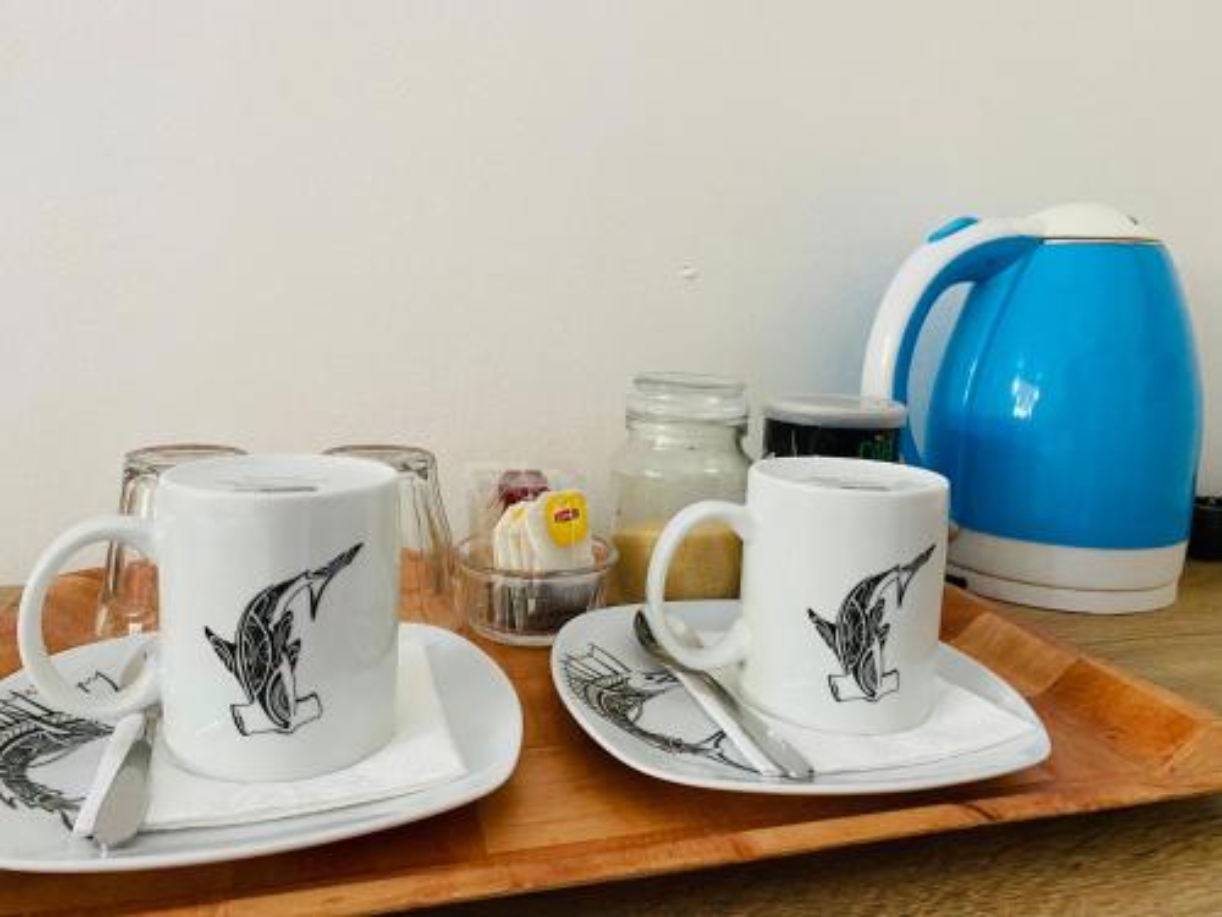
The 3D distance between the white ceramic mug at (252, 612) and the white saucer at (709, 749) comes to 0.171 meters.
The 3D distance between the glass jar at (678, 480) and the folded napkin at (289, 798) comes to 0.289 meters.
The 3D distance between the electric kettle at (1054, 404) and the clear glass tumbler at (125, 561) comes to 0.450 meters.
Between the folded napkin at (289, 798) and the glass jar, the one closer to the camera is the folded napkin.
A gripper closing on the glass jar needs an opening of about 0.066 meters.
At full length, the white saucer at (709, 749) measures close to 0.185 meters.
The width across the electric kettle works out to 0.199 meters.
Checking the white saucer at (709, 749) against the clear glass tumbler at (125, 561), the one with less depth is the white saucer.
